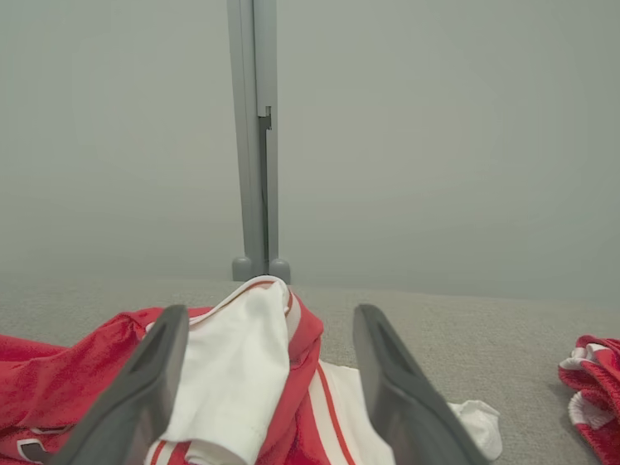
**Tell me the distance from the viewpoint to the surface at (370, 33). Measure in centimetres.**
About 62 centimetres

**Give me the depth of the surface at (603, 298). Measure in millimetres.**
About 735 millimetres

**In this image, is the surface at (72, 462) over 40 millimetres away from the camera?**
Yes

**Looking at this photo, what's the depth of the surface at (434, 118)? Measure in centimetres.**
About 65 centimetres

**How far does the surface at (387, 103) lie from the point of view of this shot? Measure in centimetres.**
About 65 centimetres

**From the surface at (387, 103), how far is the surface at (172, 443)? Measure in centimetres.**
About 58 centimetres

